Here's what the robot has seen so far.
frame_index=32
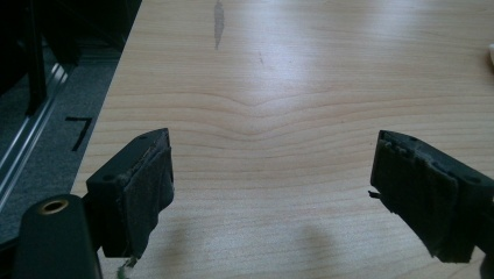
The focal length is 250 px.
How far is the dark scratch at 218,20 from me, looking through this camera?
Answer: 23.2 cm
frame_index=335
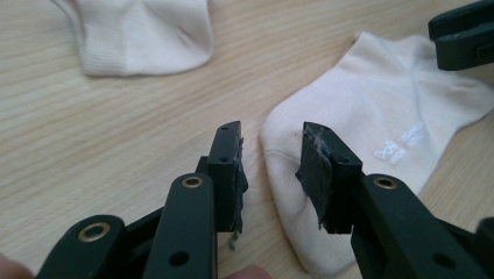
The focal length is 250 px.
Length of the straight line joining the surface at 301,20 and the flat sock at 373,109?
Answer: 9.2 cm
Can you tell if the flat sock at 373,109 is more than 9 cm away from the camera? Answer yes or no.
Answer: yes
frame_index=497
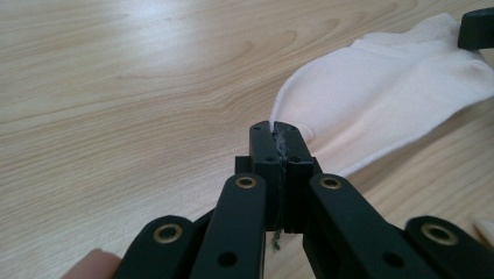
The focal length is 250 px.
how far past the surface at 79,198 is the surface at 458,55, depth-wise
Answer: 6.0 cm
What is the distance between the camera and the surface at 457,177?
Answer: 16.8 cm
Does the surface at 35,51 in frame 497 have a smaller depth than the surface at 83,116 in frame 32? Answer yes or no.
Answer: yes
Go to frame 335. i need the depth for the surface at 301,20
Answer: 19.0 cm
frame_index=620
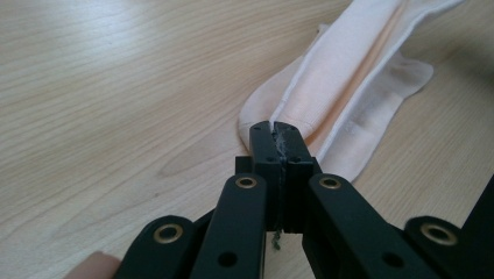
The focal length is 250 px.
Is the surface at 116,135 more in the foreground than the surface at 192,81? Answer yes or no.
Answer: yes
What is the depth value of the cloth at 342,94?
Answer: 15.3 cm
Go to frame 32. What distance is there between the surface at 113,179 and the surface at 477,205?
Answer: 9.0 cm
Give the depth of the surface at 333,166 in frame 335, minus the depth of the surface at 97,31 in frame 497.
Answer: -10.3 cm
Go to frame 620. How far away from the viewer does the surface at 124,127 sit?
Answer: 13.9 cm
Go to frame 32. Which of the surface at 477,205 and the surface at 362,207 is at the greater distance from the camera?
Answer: the surface at 362,207
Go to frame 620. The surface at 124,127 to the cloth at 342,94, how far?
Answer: 12.9 cm
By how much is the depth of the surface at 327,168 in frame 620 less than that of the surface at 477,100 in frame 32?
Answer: 4.5 cm
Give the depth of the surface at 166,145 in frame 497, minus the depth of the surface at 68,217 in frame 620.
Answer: 3.2 cm
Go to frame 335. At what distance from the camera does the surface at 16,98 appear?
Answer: 11.5 cm
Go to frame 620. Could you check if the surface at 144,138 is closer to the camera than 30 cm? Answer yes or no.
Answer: yes
